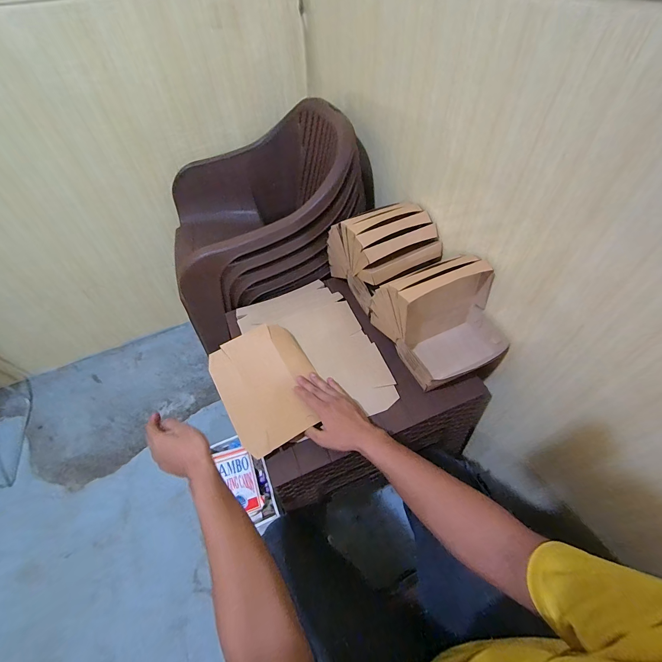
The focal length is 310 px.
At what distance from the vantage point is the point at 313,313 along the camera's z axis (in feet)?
2.53

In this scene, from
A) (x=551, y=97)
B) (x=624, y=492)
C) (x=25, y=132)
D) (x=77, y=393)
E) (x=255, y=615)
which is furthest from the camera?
(x=77, y=393)

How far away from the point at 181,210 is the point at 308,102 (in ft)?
1.83

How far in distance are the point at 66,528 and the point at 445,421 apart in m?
1.23

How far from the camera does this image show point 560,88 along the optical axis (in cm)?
38.6

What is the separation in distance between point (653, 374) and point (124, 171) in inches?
57.43

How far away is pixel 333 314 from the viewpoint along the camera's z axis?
2.501 feet

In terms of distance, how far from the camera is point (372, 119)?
78.8cm

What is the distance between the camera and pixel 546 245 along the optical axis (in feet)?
1.55

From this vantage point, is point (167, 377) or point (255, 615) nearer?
point (255, 615)

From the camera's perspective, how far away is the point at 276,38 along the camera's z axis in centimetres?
100.8

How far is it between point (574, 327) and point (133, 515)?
4.333ft

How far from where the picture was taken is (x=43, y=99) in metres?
0.92

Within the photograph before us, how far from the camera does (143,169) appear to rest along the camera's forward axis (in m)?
1.11

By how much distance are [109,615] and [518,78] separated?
155.6 centimetres

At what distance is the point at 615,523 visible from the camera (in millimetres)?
509

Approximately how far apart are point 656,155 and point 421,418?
0.47 meters

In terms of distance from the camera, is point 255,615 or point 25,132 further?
point 25,132

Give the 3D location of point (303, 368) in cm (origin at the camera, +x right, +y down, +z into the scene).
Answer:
(-5.6, 7.9, 65.5)

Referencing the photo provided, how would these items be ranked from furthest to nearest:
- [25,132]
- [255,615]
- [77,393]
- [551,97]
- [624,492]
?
[77,393] > [25,132] > [624,492] > [551,97] > [255,615]

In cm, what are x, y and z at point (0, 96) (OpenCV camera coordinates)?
(-92.4, -65.6, 87.8)

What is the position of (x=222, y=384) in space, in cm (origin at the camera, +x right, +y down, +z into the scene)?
(-21.2, 10.4, 61.4)

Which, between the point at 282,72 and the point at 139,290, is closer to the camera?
the point at 282,72
